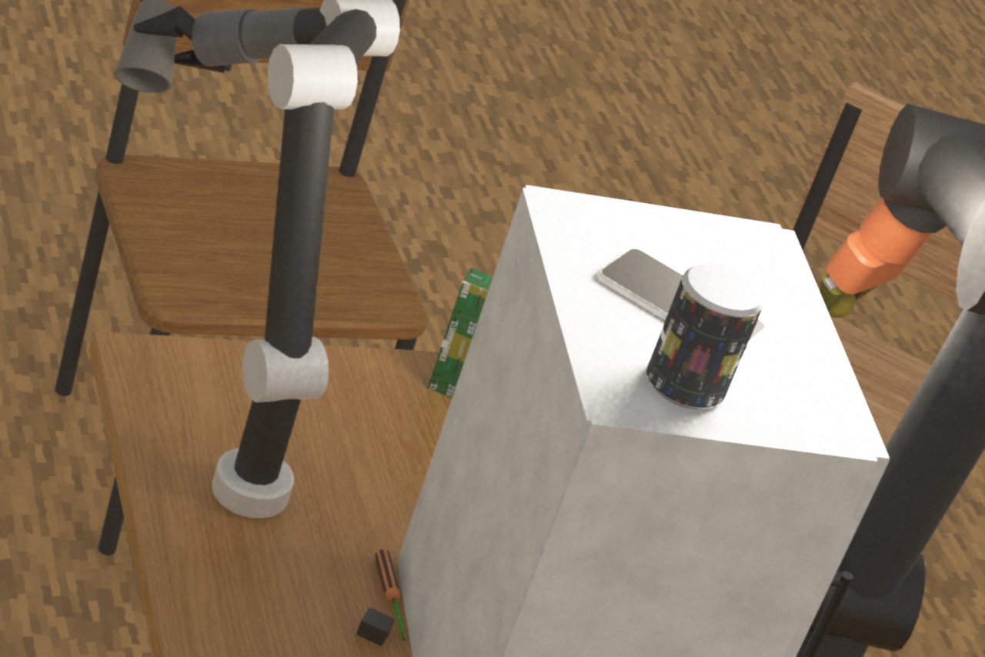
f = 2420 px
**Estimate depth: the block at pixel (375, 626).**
248 centimeters.

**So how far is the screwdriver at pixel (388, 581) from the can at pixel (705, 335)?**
62 centimeters.

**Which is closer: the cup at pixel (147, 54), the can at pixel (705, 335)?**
The can.

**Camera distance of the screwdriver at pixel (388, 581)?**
255 centimeters.

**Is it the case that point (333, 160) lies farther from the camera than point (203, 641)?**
Yes.

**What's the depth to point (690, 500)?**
212 centimeters.

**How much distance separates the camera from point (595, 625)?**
220 centimeters.

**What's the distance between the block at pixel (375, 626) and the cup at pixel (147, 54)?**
74 centimeters.

